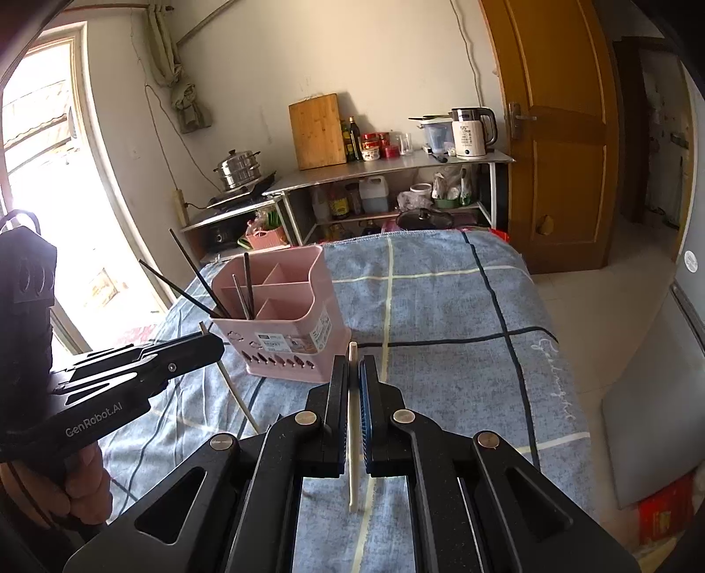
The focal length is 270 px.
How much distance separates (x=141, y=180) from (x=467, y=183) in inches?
73.17

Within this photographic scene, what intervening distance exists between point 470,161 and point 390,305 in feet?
3.07

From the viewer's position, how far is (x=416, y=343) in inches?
13.61

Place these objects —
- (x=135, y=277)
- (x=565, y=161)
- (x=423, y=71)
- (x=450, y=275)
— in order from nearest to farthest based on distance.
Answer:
(x=450, y=275) → (x=565, y=161) → (x=423, y=71) → (x=135, y=277)

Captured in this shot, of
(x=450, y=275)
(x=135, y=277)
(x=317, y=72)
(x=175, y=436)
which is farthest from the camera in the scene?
(x=135, y=277)

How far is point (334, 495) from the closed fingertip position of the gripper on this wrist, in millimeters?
179

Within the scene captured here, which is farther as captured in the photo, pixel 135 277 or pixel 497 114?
pixel 135 277

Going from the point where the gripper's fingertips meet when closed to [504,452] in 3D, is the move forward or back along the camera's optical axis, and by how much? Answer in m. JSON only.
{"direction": "back", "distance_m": 0.072}

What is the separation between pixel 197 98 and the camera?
1.28 m

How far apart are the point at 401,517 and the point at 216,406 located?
0.28 meters

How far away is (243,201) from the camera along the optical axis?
133.4 cm

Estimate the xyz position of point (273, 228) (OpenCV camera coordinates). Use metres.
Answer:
(-0.417, -0.368, 1.396)

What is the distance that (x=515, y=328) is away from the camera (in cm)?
31.1

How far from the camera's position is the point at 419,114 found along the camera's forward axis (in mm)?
1266

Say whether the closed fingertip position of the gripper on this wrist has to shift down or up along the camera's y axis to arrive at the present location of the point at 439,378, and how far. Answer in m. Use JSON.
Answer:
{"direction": "down", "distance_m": 0.059}

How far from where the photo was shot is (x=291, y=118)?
136.3 centimetres

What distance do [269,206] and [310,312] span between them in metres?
1.27

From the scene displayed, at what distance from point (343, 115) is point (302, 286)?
1483 millimetres

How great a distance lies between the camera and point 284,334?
0.940 ft

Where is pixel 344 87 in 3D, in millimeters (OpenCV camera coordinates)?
(-37, -1206, 1234)

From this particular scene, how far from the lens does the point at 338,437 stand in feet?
0.24

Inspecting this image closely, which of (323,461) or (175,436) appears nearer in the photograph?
(323,461)

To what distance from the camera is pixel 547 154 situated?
0.94 meters

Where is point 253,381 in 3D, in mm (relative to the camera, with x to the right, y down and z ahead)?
(-139, 121, 357)

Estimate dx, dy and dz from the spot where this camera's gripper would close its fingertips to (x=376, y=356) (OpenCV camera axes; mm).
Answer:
(33, 41, 214)

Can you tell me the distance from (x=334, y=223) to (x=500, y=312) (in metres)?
1.40

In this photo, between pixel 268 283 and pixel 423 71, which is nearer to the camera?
pixel 268 283
